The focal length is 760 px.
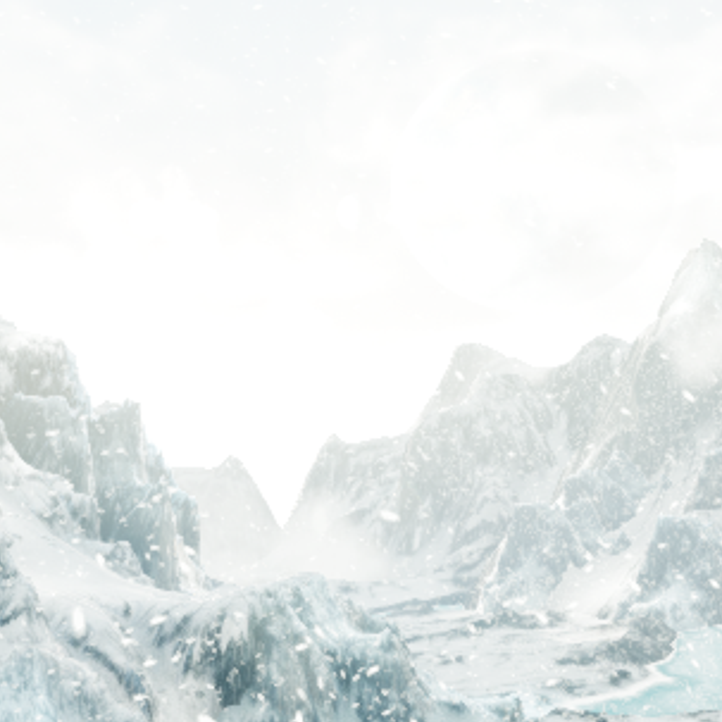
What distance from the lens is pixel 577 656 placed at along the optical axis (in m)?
38.6

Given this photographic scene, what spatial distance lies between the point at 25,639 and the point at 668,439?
61.4 metres

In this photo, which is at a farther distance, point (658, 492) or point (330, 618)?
point (658, 492)

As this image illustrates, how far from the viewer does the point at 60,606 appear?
1072 inches

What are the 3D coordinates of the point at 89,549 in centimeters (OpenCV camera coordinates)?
(-1155, 762, 3637)

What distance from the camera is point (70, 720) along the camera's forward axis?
20.7 meters

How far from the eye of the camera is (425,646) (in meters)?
47.3

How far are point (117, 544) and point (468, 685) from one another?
16.5 meters

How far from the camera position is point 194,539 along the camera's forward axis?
47352 millimetres

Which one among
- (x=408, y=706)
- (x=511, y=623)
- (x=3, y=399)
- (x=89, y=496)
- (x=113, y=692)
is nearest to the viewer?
(x=113, y=692)

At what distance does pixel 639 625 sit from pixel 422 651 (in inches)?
459

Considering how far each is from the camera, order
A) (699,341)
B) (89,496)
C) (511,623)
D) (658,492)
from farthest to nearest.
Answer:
(699,341), (658,492), (511,623), (89,496)

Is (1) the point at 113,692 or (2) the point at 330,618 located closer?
(1) the point at 113,692

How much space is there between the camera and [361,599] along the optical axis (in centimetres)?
8059

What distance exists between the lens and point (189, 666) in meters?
26.1

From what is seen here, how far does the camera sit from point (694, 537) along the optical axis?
51.8m

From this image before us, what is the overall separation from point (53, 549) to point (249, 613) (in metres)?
10.8

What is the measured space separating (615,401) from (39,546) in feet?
199

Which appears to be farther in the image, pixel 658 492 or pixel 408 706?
pixel 658 492

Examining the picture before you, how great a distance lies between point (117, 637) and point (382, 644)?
8.58m

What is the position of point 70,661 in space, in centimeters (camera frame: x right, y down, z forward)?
(-752, 755, 2281)

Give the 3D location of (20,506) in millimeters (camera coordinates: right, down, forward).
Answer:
(-14433, 5719, 35935)

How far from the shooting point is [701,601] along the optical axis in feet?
157
